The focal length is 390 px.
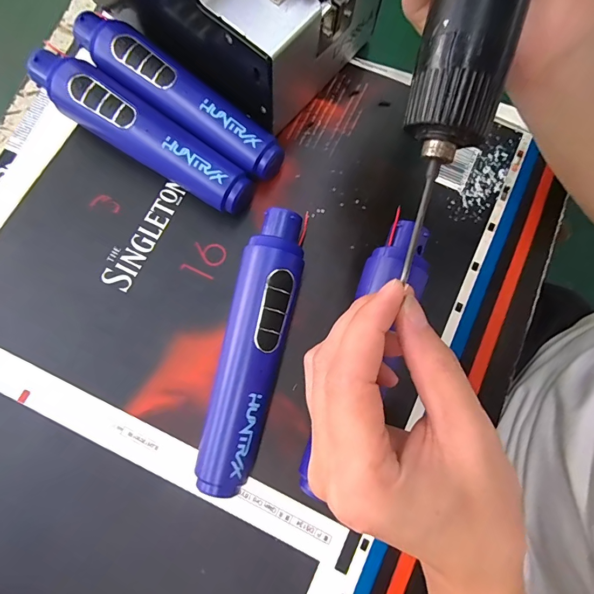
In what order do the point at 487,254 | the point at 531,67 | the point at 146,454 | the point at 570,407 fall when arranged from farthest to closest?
the point at 570,407
the point at 487,254
the point at 146,454
the point at 531,67

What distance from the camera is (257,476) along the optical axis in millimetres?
246

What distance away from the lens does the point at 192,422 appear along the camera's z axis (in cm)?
25.2

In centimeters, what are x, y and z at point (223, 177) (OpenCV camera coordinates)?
(-4.8, -7.8, 25.2)

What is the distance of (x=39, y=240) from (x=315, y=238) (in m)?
0.19

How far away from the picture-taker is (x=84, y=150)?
0.940 feet

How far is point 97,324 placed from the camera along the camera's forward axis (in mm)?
261

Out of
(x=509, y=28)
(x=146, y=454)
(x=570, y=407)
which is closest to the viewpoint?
(x=509, y=28)

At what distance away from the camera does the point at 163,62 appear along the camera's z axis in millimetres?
263

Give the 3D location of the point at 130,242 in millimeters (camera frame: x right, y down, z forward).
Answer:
(-119, -39, 275)

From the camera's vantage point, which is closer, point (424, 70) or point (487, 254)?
point (424, 70)

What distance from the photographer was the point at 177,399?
253mm

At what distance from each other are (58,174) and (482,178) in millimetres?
312

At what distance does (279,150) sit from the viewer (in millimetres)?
266

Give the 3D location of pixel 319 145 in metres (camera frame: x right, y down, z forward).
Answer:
(0.017, -0.115, 0.292)

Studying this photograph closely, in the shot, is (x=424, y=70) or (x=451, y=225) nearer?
(x=424, y=70)

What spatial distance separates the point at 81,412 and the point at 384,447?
0.20 meters

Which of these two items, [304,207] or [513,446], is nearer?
[304,207]

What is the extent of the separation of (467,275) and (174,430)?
22.6 cm

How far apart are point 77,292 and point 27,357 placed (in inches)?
2.08

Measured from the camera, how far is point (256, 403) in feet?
0.74

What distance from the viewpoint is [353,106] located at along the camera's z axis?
29.9 centimetres

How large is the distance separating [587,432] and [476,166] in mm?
233
